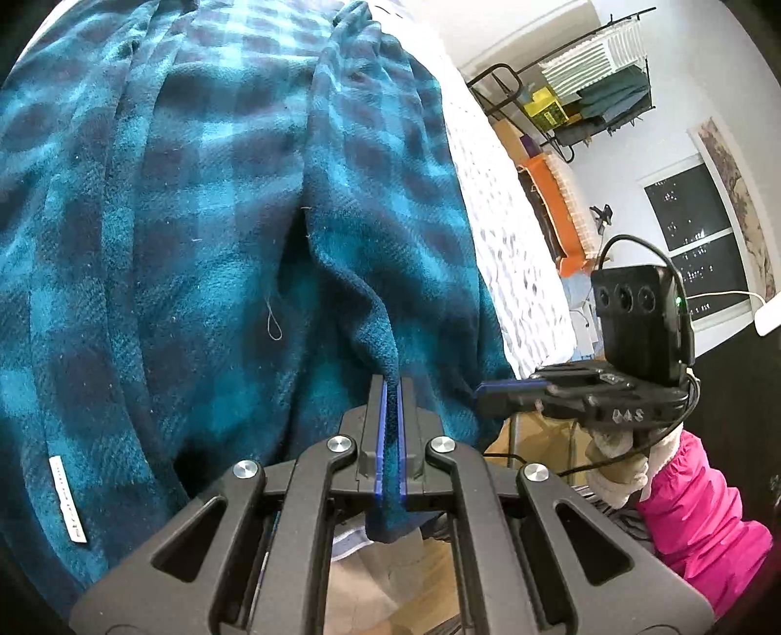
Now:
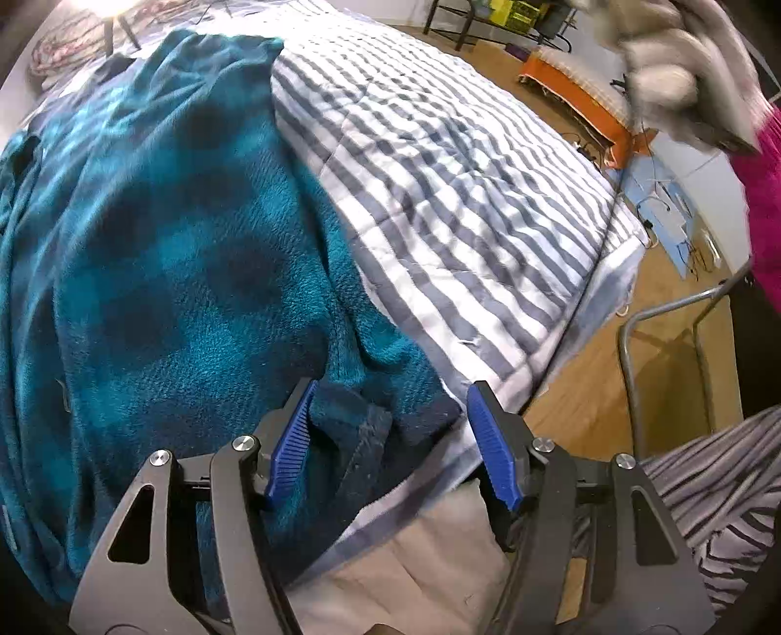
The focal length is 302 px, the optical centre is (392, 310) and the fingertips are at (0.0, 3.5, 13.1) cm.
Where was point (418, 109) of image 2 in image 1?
[498, 210]
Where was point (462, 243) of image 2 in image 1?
[507, 318]
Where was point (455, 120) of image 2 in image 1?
[512, 231]
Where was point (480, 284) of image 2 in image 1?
[511, 343]
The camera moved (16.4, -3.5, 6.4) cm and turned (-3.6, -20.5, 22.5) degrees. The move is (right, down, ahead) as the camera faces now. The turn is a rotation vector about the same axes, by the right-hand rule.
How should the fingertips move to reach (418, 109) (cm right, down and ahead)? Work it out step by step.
Match in image 1: (498, 210)
Lens distortion: large, but it has little effect on this depth
Corrected for the turn = (498, 210) rotated by (3.6, 20.5, -22.5) degrees = (579, 102)
Parallax in x = 579 - 418 = 161 px
Pixels from centre = 579 - 392 = 187 px
Depth = (focal length * move right - pixels from centre * move ahead) / parallax = (302 * 16.4 - 187 * 6.4) / 161 = (4952.8 - 1196.8) / 161 = 3756 / 161 = 23.3 cm
Right of the camera: about 2.4 cm
Down from the camera: about -18.6 cm
From the fingertips = (right, down, depth) - fingertips = (2.4, -18.6, 23.3) - (0.0, 3.5, 13.1) = (2.4, -22.1, 10.2) cm
Would the fingertips close on that exact spot? no
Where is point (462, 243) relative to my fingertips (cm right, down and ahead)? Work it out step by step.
Match in image 1: (507, 318)
Lens distortion: small
Corrected for the turn = (507, 318) rotated by (3.6, 20.5, -22.5) degrees = (644, 219)
Parallax in x = 644 - 462 = 182 px
Pixels from centre = 644 - 392 = 252 px
Depth = (focal length * move right - pixels from centre * move ahead) / parallax = (302 * 16.4 - 252 * 6.4) / 182 = (4952.8 - 1612.8) / 182 = 3340 / 182 = 18.4 cm
Right of the camera: about 4.5 cm
Down from the camera: about -4.2 cm
From the fingertips = (right, down, depth) - fingertips = (4.5, -4.2, 18.4) - (0.0, 3.5, 13.1) = (4.5, -7.7, 5.3) cm
Would the fingertips close on that exact spot? no
